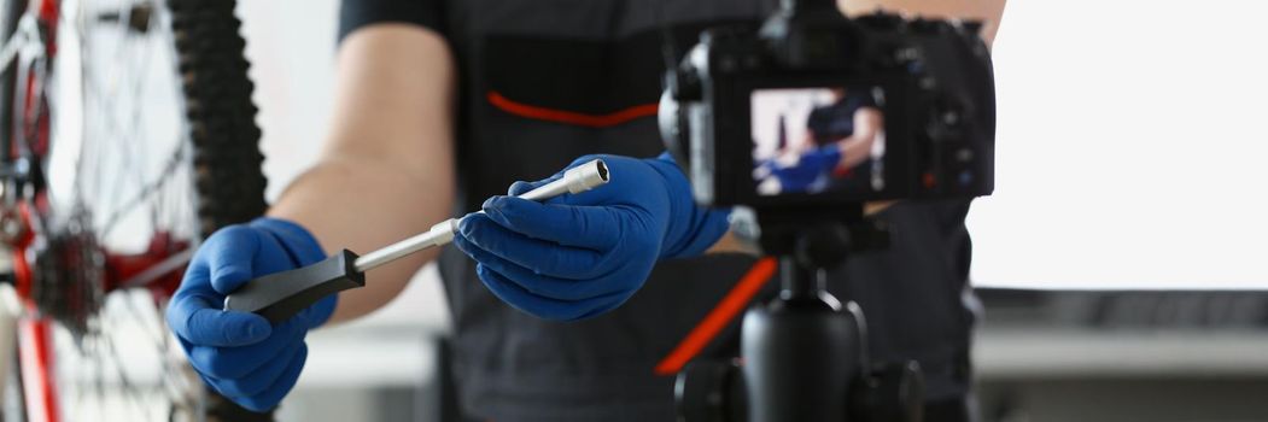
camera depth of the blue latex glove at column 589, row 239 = 1.5 m
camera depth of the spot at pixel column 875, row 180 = 1.4 m
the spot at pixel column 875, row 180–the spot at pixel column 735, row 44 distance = 0.1 m
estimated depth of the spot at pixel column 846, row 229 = 1.4 m
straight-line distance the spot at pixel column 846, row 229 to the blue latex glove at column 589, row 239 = 0.2 m
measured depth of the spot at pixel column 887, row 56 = 1.4 m
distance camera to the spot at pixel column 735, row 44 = 1.4 m
